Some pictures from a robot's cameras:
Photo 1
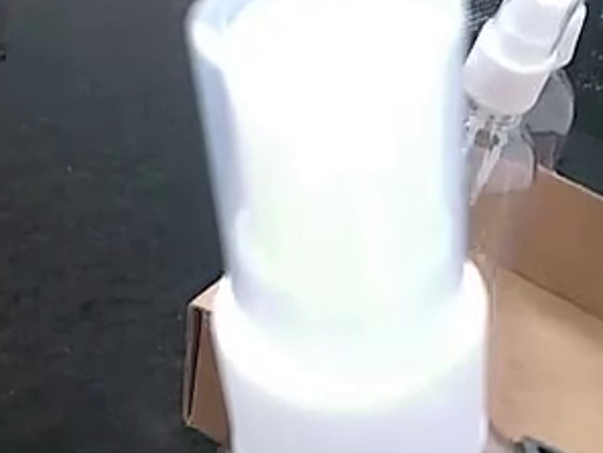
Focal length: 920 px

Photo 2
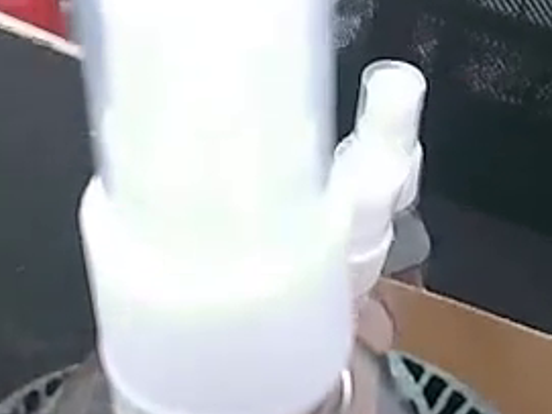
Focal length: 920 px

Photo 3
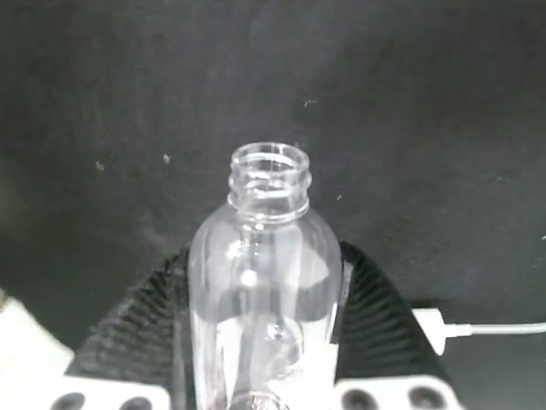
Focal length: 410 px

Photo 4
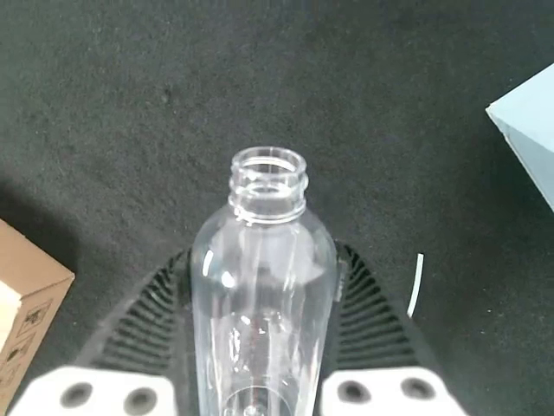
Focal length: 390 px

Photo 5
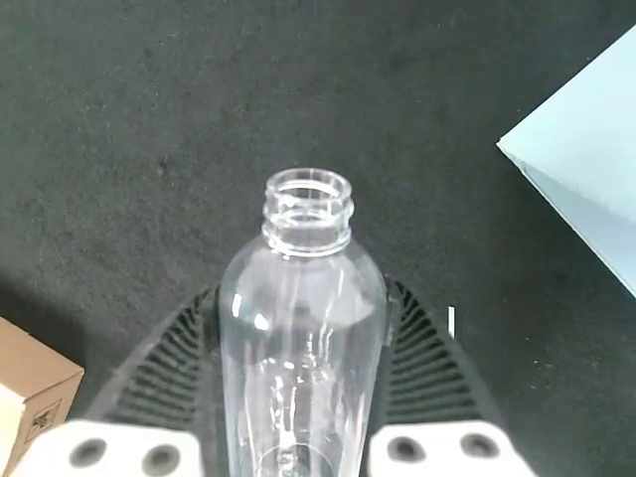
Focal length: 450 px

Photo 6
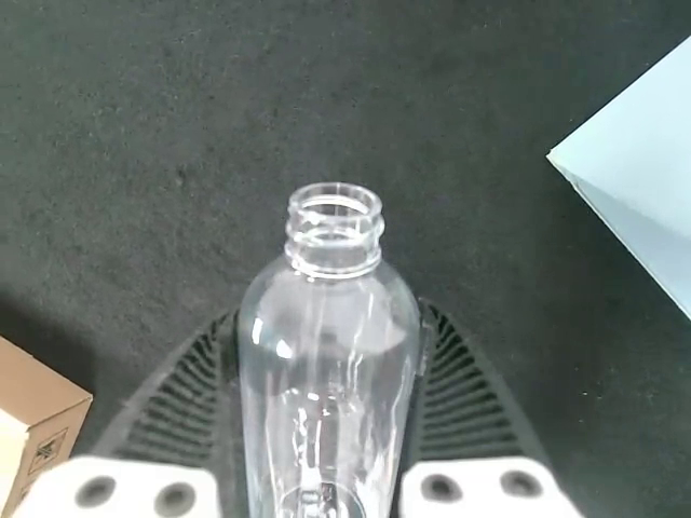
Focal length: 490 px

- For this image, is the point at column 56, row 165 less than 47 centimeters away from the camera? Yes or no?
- Yes
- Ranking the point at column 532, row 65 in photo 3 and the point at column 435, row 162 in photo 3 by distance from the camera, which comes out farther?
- The point at column 435, row 162 in photo 3
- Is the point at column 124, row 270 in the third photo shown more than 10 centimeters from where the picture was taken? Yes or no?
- Yes
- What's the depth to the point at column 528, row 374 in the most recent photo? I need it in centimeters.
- 25.1 centimeters
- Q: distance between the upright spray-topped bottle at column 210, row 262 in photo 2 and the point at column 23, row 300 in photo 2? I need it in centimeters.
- 30.2 centimeters
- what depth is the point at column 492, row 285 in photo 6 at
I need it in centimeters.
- 25.2 centimeters
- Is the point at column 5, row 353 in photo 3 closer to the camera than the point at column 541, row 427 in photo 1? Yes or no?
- Yes
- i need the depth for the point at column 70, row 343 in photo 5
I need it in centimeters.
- 31.3 centimeters
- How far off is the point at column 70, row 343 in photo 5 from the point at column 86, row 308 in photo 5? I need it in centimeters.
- 2.9 centimeters
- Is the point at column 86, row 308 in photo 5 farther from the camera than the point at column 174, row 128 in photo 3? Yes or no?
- Yes
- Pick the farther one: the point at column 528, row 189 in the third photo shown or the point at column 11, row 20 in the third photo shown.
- The point at column 528, row 189 in the third photo shown
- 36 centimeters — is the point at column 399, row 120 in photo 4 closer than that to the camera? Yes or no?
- Yes
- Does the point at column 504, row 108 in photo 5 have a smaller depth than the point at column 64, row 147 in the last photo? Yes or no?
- Yes
